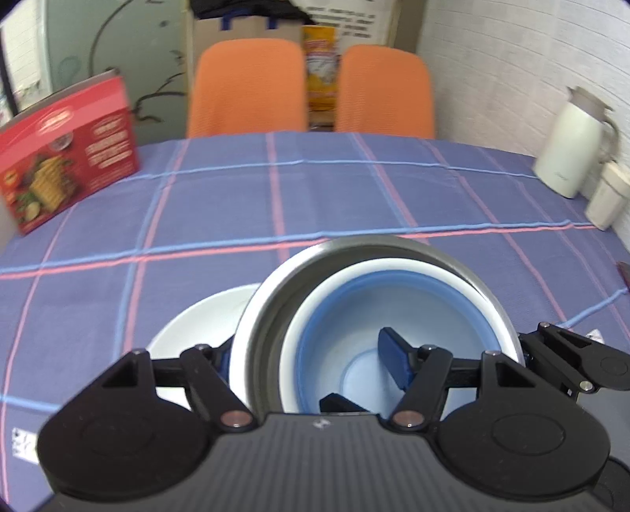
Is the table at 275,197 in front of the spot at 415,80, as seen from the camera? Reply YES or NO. YES.
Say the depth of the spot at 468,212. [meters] Estimated at 0.357 m.
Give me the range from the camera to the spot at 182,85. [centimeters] Close to 106.9 cm.
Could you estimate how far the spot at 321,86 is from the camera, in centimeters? It's roughly 107.4 cm from the lens.
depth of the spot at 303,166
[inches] 15.1 in from the camera.
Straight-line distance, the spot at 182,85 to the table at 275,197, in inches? ~47.8 in
